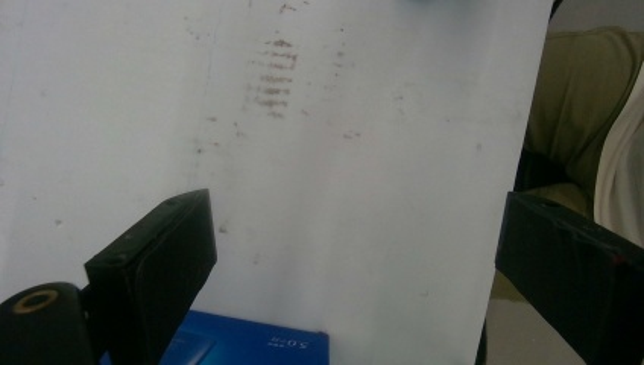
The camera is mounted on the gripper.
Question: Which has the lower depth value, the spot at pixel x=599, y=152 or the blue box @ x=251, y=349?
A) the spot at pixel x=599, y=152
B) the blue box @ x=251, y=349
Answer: B

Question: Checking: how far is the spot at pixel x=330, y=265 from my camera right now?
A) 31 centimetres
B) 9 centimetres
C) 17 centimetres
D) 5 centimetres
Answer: A

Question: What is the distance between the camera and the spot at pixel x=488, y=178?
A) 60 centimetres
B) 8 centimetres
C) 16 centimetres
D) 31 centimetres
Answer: D

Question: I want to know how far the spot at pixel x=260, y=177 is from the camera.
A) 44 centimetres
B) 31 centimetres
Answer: B

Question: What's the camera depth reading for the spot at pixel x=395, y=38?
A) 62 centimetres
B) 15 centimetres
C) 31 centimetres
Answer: C

